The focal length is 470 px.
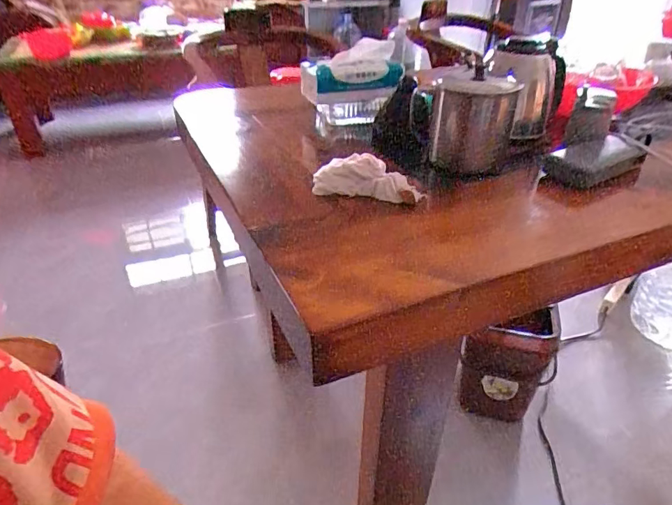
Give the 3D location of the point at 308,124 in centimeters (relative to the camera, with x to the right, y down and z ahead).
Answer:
(-5.3, -24.5, 90.4)

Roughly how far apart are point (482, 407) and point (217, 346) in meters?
0.793

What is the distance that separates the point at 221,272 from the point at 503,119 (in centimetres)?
126.4

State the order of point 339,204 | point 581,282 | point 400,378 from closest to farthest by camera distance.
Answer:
1. point 581,282
2. point 339,204
3. point 400,378

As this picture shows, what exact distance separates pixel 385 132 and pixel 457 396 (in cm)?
67.2

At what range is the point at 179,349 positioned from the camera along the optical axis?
146.5 centimetres

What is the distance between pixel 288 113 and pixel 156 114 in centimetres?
210.5

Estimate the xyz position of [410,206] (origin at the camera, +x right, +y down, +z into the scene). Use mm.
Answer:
(93, -58, 594)

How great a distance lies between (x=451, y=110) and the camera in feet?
2.230

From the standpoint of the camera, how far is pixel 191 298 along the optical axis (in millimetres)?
1629

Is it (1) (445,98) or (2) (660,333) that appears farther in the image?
(2) (660,333)

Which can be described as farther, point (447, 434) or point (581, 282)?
point (447, 434)

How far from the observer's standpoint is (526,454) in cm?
113.0

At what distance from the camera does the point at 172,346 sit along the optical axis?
1474mm

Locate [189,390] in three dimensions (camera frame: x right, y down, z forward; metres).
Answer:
(-0.429, 0.405, 1.381)

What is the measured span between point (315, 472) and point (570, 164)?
3.130 feet

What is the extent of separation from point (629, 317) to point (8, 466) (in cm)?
169.3

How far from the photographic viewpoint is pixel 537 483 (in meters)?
1.092

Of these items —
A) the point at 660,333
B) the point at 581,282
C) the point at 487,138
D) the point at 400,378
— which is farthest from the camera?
the point at 660,333

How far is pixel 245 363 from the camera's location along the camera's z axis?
1434 millimetres

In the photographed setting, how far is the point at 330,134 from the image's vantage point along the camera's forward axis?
854mm

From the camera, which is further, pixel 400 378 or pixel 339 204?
pixel 400 378

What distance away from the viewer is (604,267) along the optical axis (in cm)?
51.6
